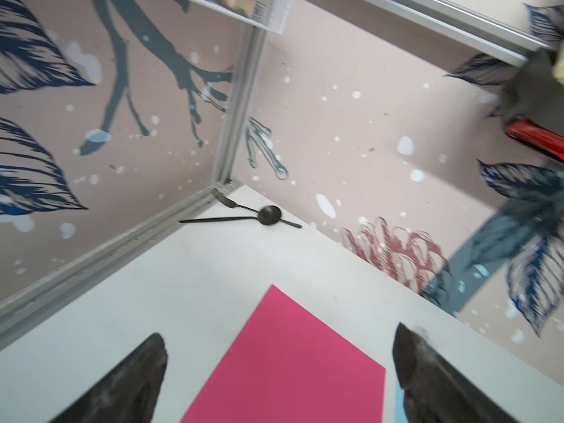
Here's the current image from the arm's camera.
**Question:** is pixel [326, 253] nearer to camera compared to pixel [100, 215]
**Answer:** no

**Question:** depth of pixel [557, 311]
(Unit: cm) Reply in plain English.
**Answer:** Pixel [557, 311] sits about 47.6cm away.

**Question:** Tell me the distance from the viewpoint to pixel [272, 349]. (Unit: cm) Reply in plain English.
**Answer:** I'd say 32.8cm.

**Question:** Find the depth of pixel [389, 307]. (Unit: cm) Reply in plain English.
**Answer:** Pixel [389, 307] sits about 46.5cm away.

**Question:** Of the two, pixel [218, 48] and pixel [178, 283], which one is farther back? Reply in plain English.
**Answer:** That's pixel [218, 48].

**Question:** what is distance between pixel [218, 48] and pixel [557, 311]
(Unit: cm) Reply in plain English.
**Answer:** They're about 80.2cm apart.

